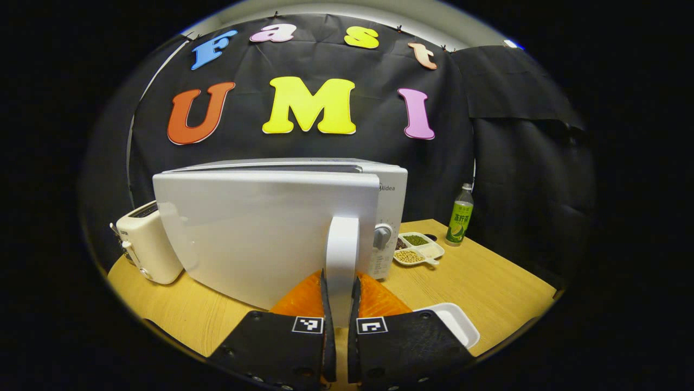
Question: what is distance of the green-labelled bottle to the camera
Answer: Approx. 41.3 centimetres

Question: Check whether the camera can see a white microwave. Answer yes or no.
Answer: Yes

